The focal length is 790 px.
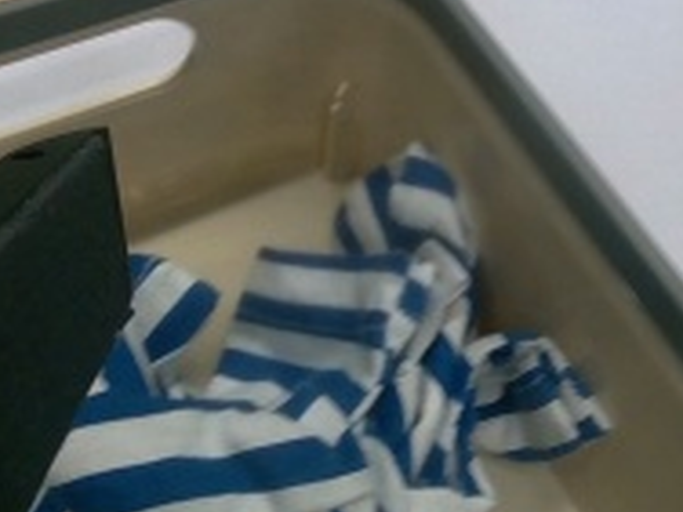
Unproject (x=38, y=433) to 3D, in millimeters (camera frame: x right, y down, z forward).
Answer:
(-31, 18, 83)

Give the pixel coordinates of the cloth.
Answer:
(336, 361)

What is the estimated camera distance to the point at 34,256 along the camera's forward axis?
8.2cm

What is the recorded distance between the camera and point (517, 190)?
18.2 cm

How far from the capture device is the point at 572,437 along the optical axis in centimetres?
18.1

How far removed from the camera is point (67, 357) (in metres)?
0.089

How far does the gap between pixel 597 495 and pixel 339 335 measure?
0.077 m

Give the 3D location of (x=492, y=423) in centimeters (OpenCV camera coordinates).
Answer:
(4.1, 4.5, 21.1)

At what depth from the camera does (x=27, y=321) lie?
0.080 meters

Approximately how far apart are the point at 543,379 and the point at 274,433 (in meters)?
0.067

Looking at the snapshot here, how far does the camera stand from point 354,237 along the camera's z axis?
0.232 meters

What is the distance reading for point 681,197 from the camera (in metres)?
0.268

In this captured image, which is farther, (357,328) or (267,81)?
(267,81)

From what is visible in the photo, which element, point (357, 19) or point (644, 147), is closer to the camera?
point (357, 19)

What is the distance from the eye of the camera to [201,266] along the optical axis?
241 mm

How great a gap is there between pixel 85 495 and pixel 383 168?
0.118 metres

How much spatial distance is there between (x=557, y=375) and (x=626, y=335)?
23 millimetres

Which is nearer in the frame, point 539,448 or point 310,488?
point 310,488
